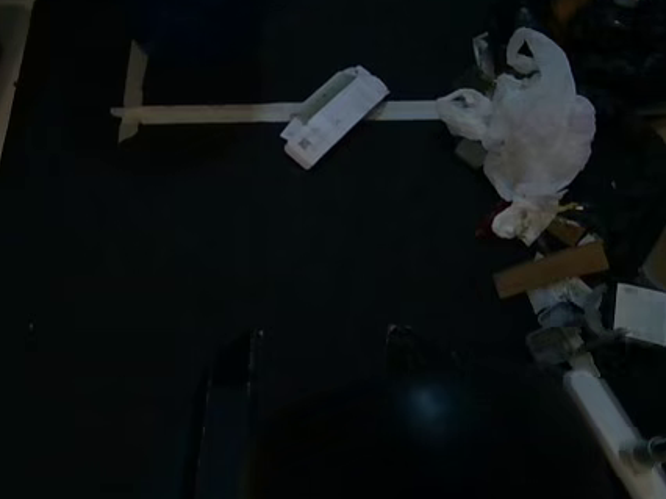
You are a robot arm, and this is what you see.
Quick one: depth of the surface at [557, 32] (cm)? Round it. 82cm or so.
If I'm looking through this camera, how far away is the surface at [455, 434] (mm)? 77mm from the camera.
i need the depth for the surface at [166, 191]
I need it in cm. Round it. Depth: 77cm.
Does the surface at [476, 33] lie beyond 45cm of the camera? yes
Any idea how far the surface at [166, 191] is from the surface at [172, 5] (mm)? ~225mm
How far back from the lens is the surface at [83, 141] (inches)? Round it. Around 32in.
